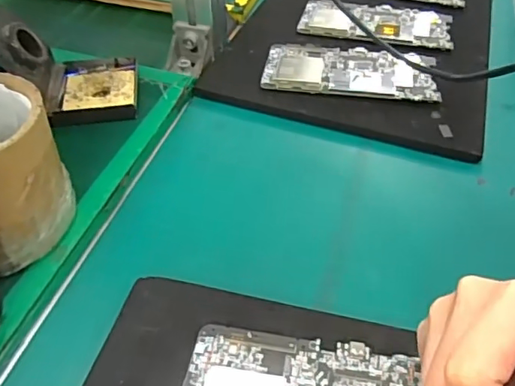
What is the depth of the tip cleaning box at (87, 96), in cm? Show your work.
Edges: (49, 97), (137, 97)
Physical size ≈ 7.3 cm
Size in the image = 137 − 49 = 88 px
Focal length ≈ 520 px
Distance = focal length × physical size ÷ size in the image = 520 × 7.3 ÷ 88 = 43.1 cm
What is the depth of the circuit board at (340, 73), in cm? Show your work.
Edges: (262, 70), (436, 84)
Physical size ≈ 16.0 cm
Size in the image = √((436 − 262)² + (84 − 70)²) = 175 px
Distance = focal length × physical size ÷ size in the image = 520 × 16.0 ÷ 175 = 47.5 cm
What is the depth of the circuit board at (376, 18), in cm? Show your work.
Edges: (300, 15), (450, 32)
Physical size ≈ 15.8 cm
Size in the image = √((450 − 300)² + (32 − 15)²) = 151 px
Distance = focal length × physical size ÷ size in the image = 520 × 15.8 ÷ 151 = 54.4 cm
